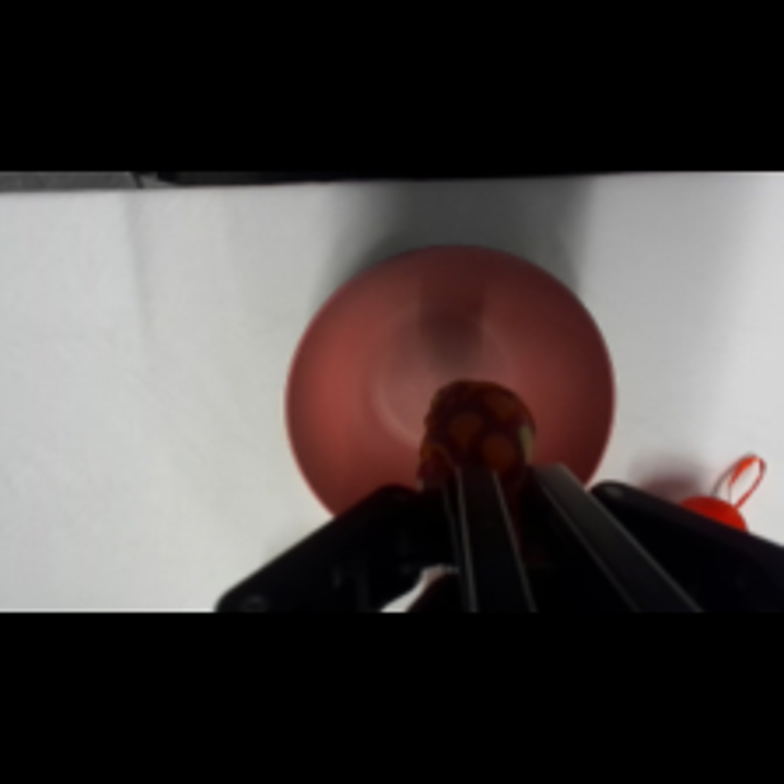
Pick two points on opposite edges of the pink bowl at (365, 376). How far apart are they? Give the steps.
Real size ≈ 16.8 cm
Opposite edges: (288, 393), (607, 353)
Size in pixels = √((607 - 288)² + (393 - 353)²) = 321 px
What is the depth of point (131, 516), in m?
0.316
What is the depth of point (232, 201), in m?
0.255
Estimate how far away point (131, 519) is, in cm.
31.6
